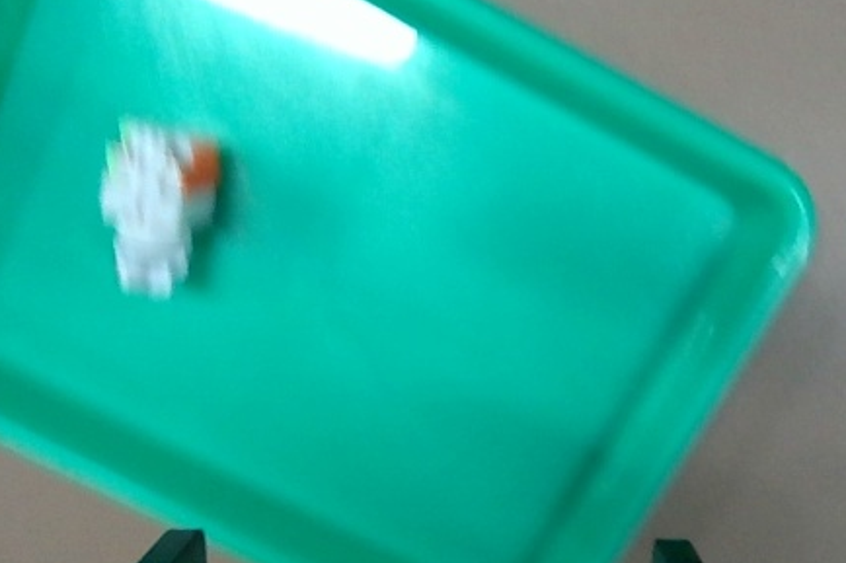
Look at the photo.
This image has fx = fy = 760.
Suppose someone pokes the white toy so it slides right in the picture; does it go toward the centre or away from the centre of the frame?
toward the centre
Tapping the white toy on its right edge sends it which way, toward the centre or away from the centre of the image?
away from the centre
